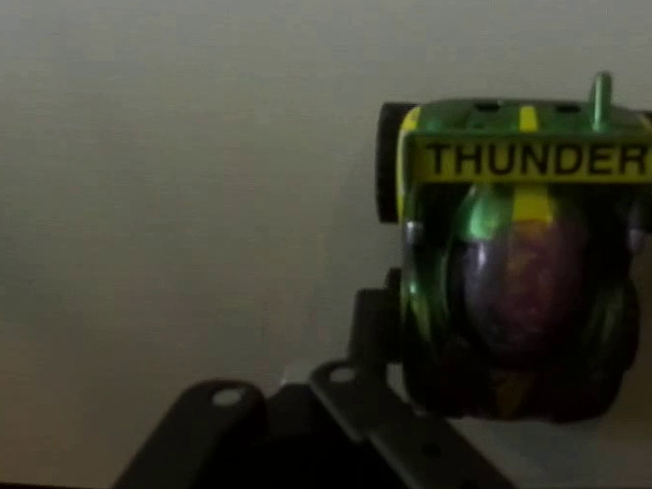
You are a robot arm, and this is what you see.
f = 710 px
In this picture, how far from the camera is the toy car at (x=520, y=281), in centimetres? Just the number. 12.8
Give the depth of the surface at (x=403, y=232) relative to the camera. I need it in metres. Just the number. 0.138
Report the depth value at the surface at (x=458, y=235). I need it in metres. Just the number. 0.134
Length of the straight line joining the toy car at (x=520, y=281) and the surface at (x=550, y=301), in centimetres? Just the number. 0.7
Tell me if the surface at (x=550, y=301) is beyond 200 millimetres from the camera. No.
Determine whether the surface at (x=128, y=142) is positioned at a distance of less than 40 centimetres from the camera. Yes.
